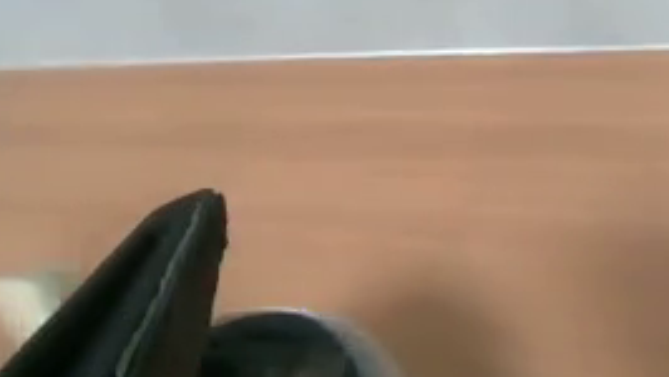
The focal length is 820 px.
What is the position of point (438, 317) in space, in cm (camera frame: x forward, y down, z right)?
(58.3, 9.3, 7.6)

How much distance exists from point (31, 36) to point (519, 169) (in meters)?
0.612

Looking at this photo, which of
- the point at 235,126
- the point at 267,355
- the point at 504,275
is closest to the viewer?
the point at 267,355

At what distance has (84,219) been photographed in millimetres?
866

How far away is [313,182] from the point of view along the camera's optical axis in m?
0.762

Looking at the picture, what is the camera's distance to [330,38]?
0.811 metres

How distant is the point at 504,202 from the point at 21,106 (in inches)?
26.35

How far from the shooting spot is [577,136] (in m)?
0.663

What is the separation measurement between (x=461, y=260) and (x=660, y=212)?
0.152 metres

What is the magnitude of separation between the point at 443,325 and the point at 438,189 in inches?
5.71

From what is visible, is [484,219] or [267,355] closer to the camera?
[267,355]

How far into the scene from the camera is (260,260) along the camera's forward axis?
27.99 inches

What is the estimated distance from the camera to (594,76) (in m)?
0.685

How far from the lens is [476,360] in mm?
544

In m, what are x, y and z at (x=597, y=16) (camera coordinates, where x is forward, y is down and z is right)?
(0.665, -0.143, 0.218)

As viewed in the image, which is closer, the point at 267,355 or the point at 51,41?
the point at 267,355

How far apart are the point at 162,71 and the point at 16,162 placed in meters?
0.193

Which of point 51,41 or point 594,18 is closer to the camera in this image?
point 594,18

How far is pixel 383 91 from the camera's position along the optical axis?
0.806 metres

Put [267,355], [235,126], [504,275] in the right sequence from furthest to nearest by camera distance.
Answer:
[235,126] → [504,275] → [267,355]

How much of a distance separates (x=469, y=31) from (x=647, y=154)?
203 millimetres

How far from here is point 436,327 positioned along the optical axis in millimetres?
579

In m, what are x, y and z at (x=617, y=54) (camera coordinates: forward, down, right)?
(0.687, -0.117, 0.243)
